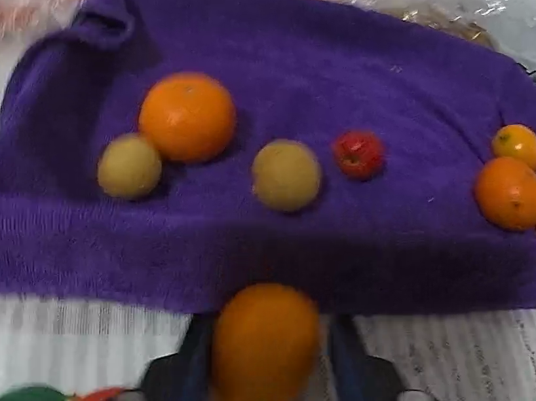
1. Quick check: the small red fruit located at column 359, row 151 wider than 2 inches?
No
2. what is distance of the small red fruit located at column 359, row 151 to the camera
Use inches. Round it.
Approx. 7 inches
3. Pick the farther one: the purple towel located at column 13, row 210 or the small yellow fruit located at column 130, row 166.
The small yellow fruit
